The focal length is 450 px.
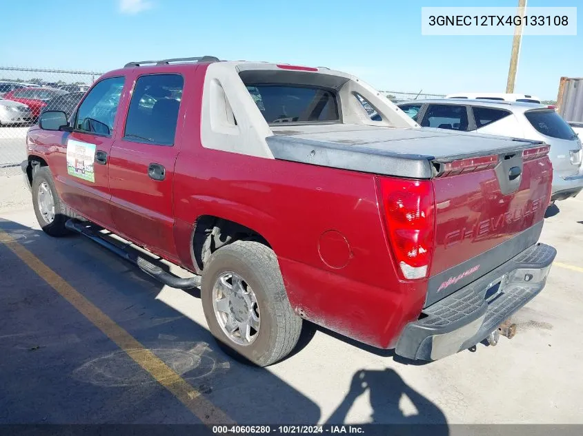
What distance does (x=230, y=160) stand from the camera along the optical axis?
9.25 ft

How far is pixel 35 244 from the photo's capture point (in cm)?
533

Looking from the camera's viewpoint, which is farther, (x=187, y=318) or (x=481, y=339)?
(x=187, y=318)

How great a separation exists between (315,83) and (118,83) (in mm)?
1773

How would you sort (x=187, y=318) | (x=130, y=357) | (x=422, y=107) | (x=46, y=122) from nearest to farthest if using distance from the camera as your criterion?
(x=130, y=357) < (x=187, y=318) < (x=46, y=122) < (x=422, y=107)

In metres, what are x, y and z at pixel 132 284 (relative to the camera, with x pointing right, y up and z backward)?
(-1.52, -0.63, -4.32)

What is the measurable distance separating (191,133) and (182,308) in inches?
60.5

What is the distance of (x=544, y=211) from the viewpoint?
3.21m

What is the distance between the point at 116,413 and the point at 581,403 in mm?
2780

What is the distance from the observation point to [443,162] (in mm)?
2109

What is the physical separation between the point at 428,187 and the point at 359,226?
0.36m

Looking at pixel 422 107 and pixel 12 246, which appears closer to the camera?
pixel 12 246

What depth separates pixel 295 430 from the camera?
2.50m

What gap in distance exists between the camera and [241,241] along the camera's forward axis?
2957 mm

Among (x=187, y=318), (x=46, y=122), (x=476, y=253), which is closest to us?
(x=476, y=253)

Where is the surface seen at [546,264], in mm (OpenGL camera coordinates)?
(1719, -311, -3051)

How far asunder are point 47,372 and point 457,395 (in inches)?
103

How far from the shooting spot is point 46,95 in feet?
60.5

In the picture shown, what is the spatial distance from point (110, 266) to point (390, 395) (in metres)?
3.22

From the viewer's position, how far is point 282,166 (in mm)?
2518

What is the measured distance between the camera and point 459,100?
701cm

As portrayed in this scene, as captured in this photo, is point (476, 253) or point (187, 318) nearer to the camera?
point (476, 253)

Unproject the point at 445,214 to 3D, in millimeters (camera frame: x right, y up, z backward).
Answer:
(736, 16, -2166)
